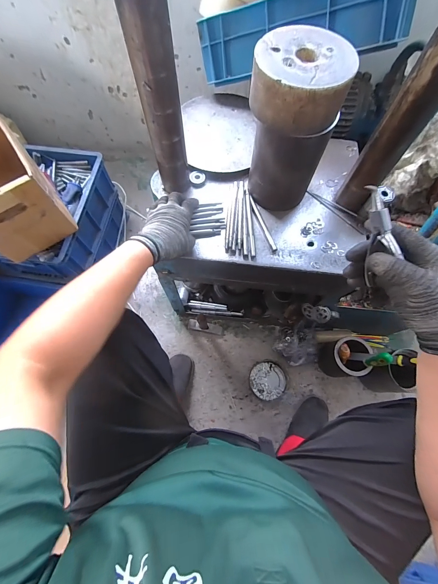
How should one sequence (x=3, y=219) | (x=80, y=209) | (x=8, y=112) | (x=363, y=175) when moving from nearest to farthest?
(x=363, y=175)
(x=3, y=219)
(x=80, y=209)
(x=8, y=112)

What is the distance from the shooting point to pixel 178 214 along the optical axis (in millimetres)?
501

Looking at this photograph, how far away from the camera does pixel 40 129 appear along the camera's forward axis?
44.95 inches

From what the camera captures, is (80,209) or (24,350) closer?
(24,350)

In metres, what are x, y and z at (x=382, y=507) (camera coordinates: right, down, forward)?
(0.232, 0.307, 0.375)

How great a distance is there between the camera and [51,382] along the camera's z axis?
0.30 meters

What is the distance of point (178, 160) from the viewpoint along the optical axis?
52.6 centimetres

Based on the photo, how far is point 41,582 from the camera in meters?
0.18

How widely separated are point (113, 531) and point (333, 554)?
0.736ft

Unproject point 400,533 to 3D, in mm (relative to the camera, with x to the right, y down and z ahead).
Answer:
(248, 329, 359)

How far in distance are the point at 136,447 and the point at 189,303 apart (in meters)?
0.49

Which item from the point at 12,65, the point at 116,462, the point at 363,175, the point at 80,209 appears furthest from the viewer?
the point at 12,65

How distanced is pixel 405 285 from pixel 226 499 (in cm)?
31.3

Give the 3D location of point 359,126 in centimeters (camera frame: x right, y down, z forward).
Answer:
(39.4, -46.6, 74.1)

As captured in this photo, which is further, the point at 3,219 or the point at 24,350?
the point at 3,219

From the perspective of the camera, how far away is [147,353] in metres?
0.45

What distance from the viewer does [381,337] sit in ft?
2.96

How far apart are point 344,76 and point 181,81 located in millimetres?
796

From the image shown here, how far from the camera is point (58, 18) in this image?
813mm

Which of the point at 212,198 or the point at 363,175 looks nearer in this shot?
the point at 363,175

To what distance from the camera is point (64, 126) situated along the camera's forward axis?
1.14 m

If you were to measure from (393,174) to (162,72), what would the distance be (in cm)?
59.9

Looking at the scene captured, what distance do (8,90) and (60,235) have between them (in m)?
0.78
